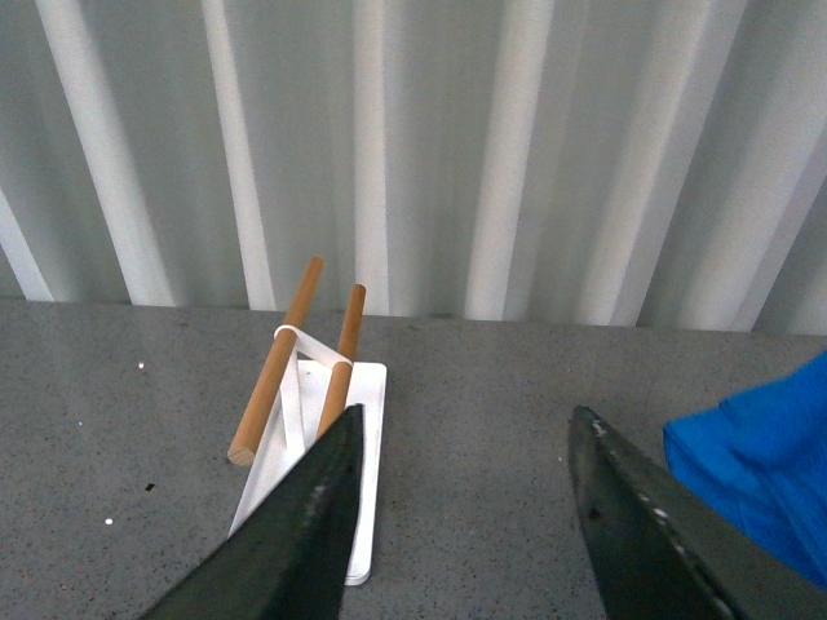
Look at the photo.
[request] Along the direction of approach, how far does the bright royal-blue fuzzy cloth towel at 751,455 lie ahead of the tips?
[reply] approximately 17.8 centimetres
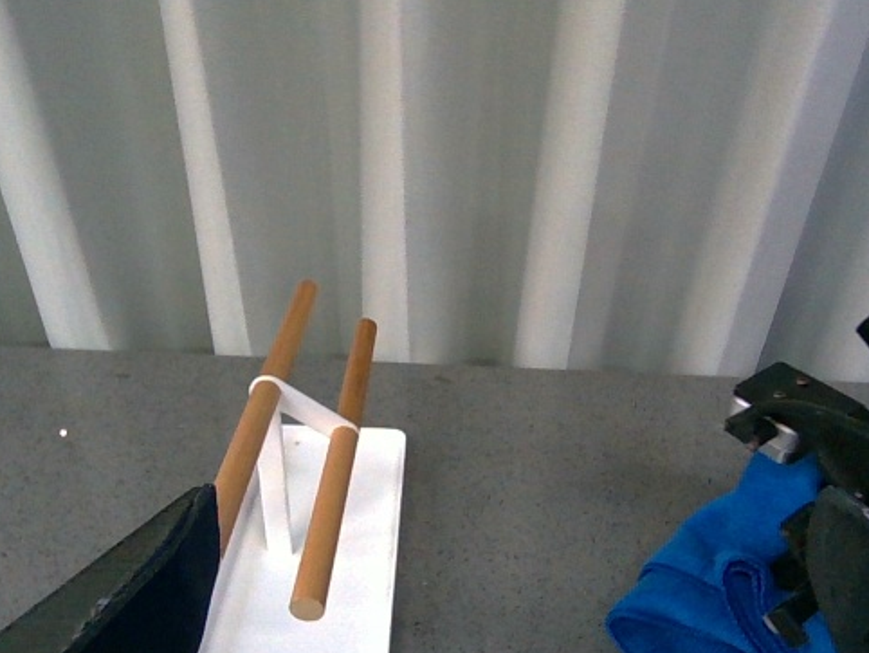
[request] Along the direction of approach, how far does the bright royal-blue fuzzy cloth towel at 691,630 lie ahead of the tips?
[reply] approximately 16.9 centimetres
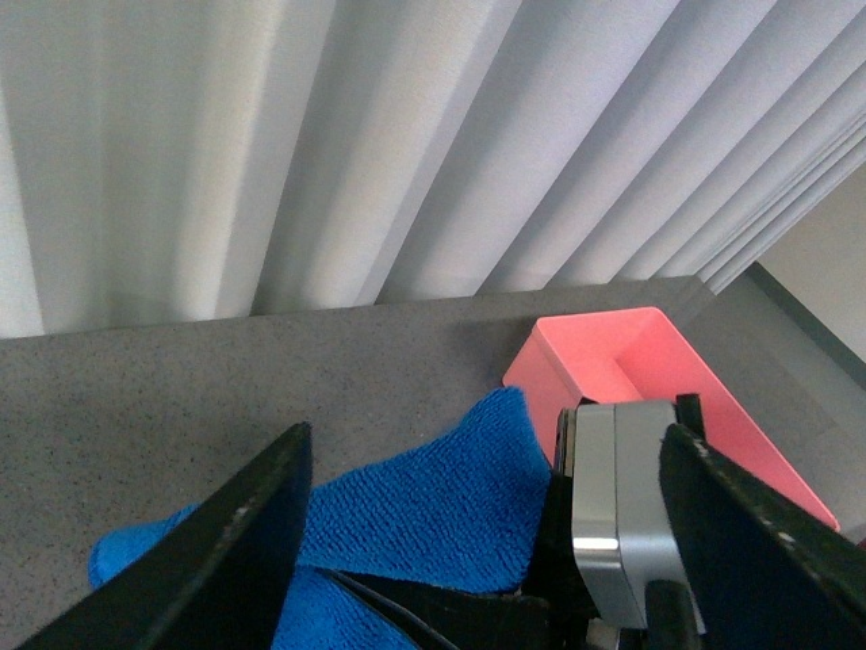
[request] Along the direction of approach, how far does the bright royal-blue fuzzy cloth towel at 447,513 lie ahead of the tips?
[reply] approximately 4.1 centimetres
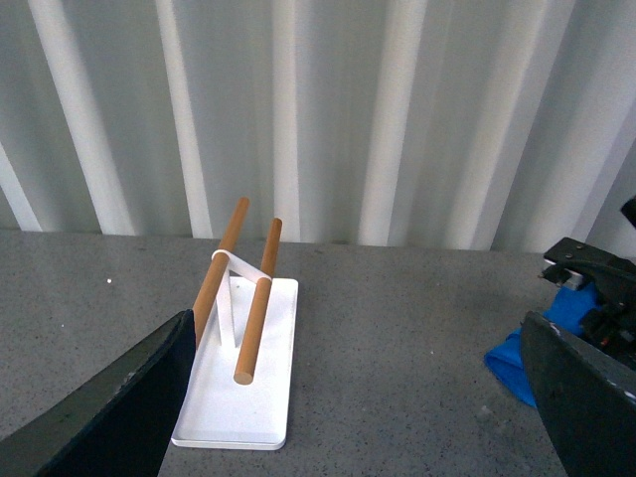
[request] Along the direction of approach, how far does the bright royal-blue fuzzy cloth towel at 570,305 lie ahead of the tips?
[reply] approximately 19.8 centimetres
